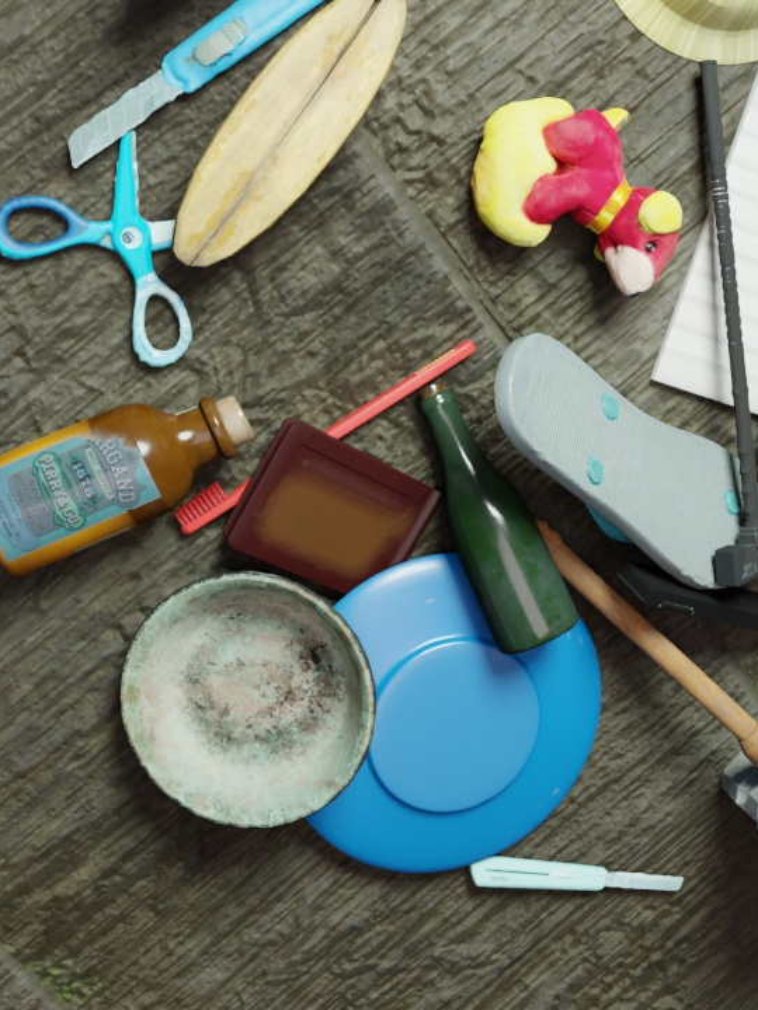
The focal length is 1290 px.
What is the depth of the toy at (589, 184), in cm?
77.8
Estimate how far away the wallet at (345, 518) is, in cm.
79.8
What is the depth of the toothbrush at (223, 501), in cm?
79.3
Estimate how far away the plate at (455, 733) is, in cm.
84.5
